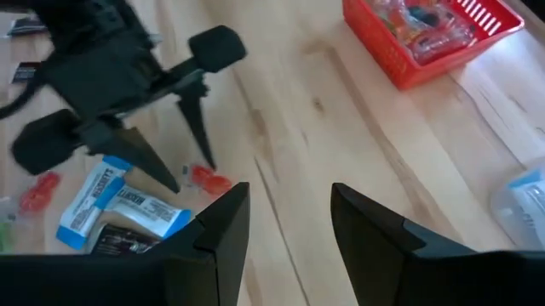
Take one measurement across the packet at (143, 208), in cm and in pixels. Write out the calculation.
Actual span ≈ 2.6 cm
Opposite edges: (137, 223), (150, 196)
Span in the image = √((150 − 137)² + (223 − 196)²) = 30 px
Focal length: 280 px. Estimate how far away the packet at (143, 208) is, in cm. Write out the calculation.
Distance = focal length × actual span ÷ span in the image = 280 × 2.6 ÷ 30 = 24.3 cm
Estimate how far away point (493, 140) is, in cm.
26.5
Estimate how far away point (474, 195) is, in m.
0.247
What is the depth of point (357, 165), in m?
0.269
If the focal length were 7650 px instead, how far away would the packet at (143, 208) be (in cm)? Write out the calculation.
Distance = focal length × actual span ÷ span in the image = 7650 × 2.6 ÷ 30 = 663.0 cm
